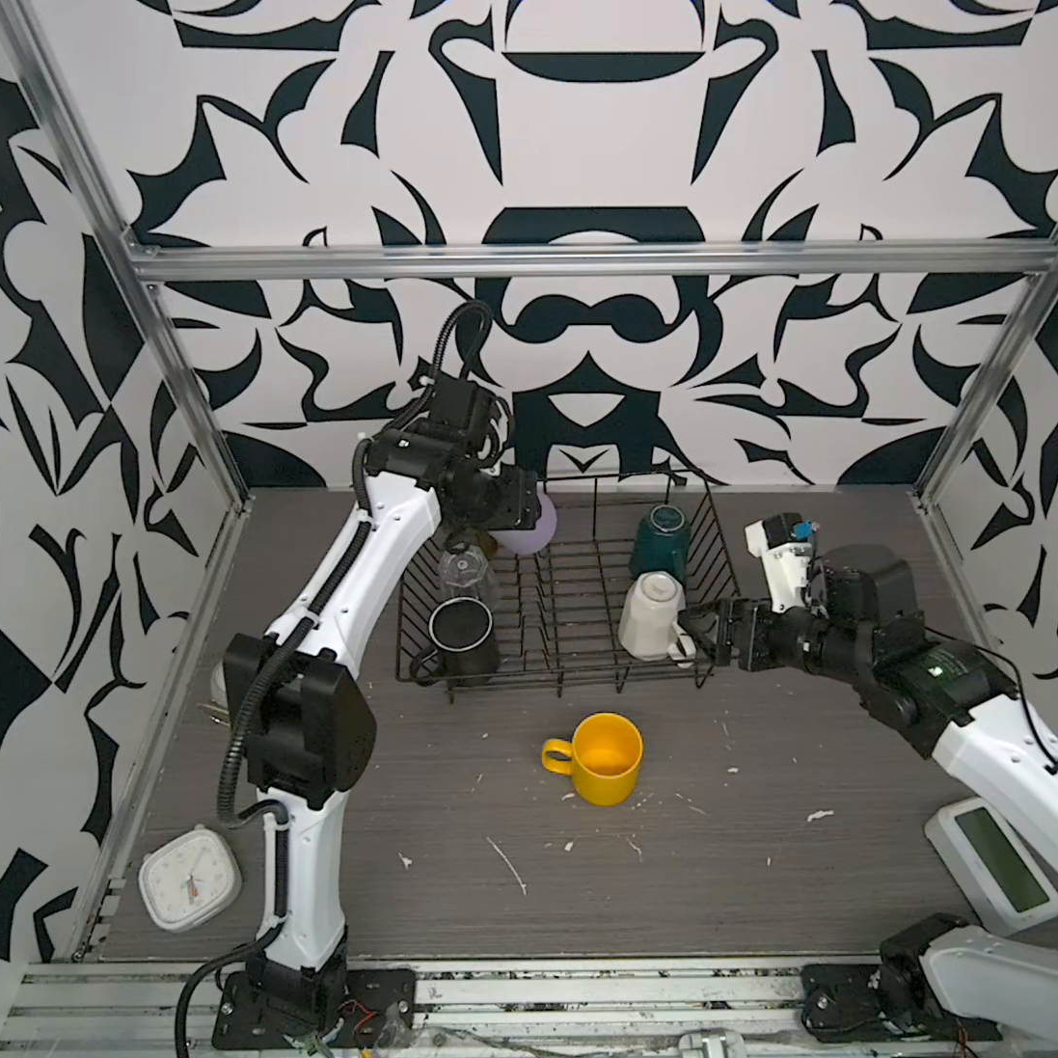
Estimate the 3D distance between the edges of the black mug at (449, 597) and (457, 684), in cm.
11.9
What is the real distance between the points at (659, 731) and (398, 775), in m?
0.340
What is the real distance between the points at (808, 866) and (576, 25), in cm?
96.6
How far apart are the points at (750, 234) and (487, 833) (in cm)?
82.5
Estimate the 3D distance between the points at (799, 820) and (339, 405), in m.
0.890
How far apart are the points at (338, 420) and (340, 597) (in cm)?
70.3
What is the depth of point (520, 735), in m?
0.960
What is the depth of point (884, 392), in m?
1.140
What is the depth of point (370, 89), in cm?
81.8
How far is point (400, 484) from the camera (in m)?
0.620
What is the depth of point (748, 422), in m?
1.178
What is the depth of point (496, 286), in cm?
100.8
